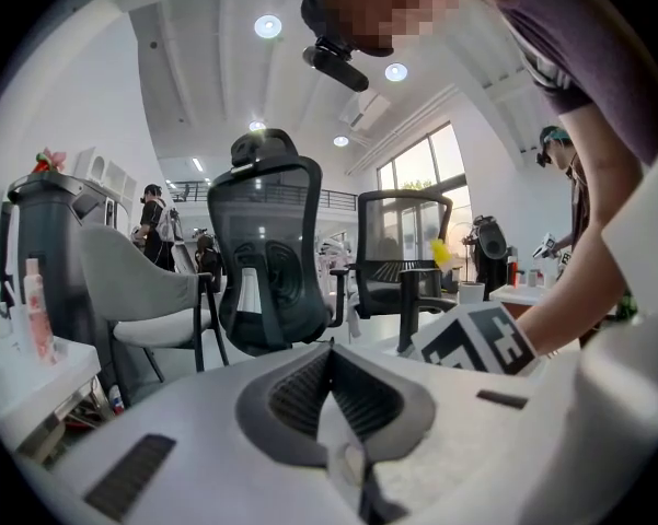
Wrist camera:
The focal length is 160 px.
How far is pixel (207, 163) from me, looking through this camera?
1) 301.2 inches
2) 95.4 inches
3) 535.0 inches
4) 169.5 inches
-> 4)
Determine whether pixel (296, 337) is positioned at a distance of less than 8.6 inches from the camera.
1) No
2) Yes
-> 1)
Depth-wise, pixel (356, 307) or pixel (254, 179): which comes first?
1) pixel (254, 179)
2) pixel (356, 307)
-> 1)
From the camera, how far is pixel (416, 217)?
1) 44.4 inches
2) 119.8 inches
3) 27.1 inches
4) 73.0 inches
-> 3)
